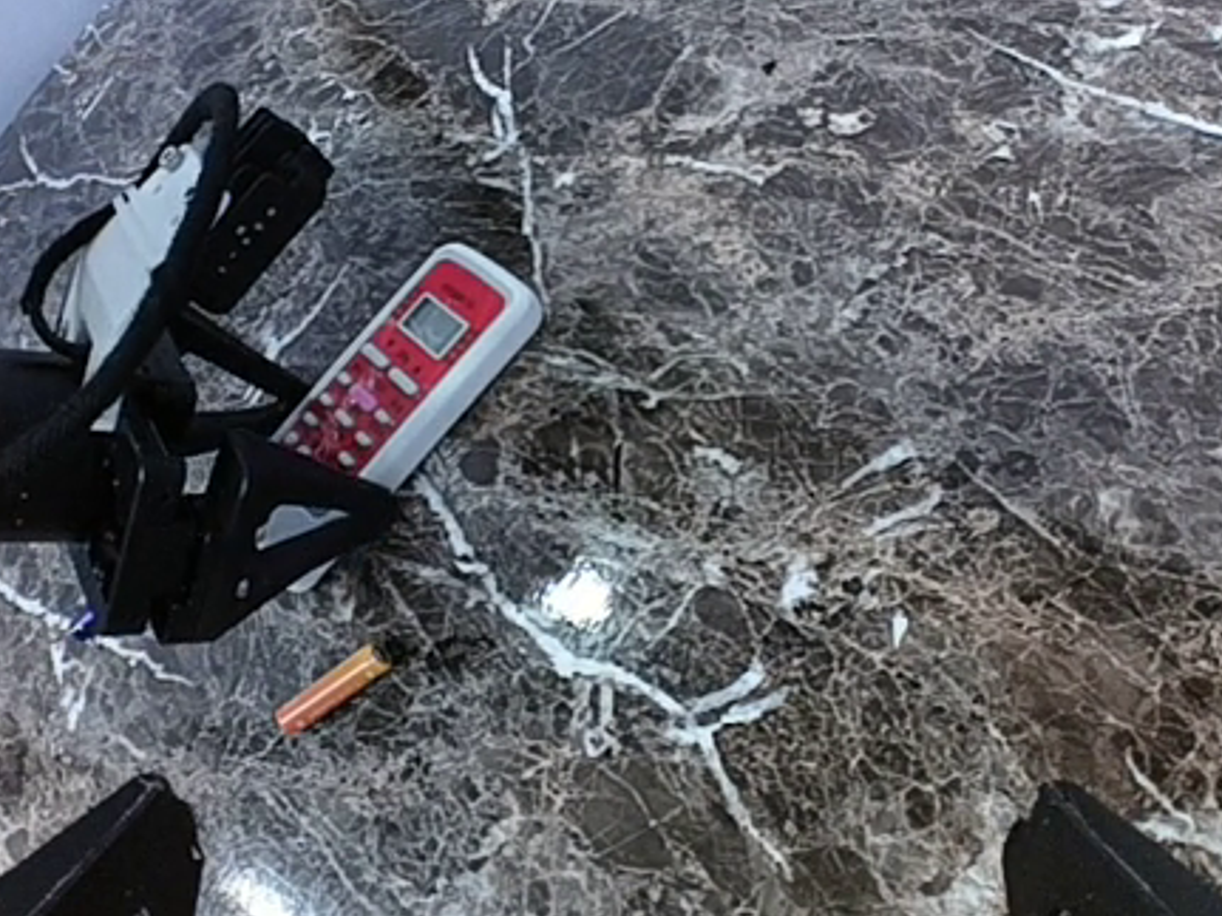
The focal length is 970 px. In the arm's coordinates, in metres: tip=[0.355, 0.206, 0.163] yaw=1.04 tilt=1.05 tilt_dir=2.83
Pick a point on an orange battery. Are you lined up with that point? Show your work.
Orange battery: pixel (361, 667)
Where the gripper would land if lowered vertically: (835, 872)
Gap right in the picture ≈ -0.139 m
Gap up in the picture ≈ 0.065 m
Picture right, in the arm's axes = (cos(yaw), sin(yaw)) = (cos(1.04), sin(1.04)) = (0.506, 0.862)
Picture up, in the arm's axes = (-sin(yaw), cos(yaw)) = (-0.862, 0.506)
Move = gap right × picture right + gap up × picture up = -0.139 × (0.506, 0.862) + 0.065 × (-0.862, 0.506) = (-0.126, -0.087) m
Goal = tip + move = (0.355, 0.206) + (-0.126, -0.087) = (0.229, 0.119) m
Distance to move = √((-0.126)² + (-0.087)²) = 0.153 m
Lined up (within 0.02 m)? 0.153 ≥ 0.02, so no
